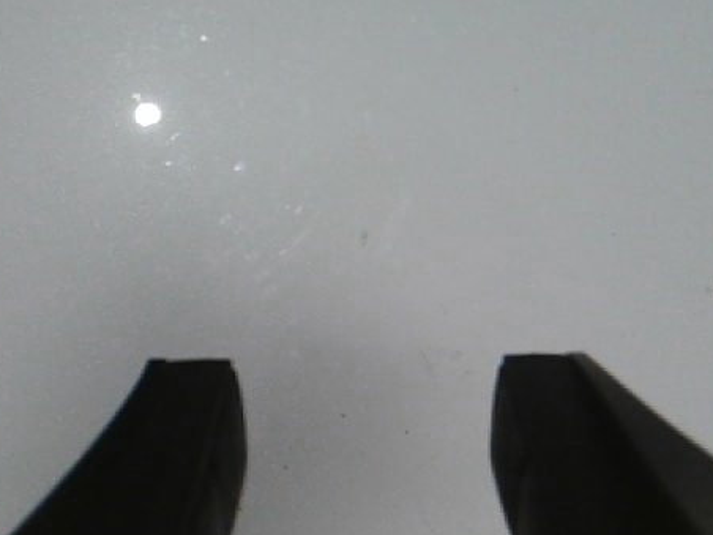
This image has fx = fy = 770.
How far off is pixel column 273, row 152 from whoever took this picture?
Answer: Pixel column 273, row 152 is at a depth of 34.6 centimeters.
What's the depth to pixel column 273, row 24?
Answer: Measured from the camera, pixel column 273, row 24 is 37.0 centimeters away.
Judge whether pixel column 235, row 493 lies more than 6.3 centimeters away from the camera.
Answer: yes
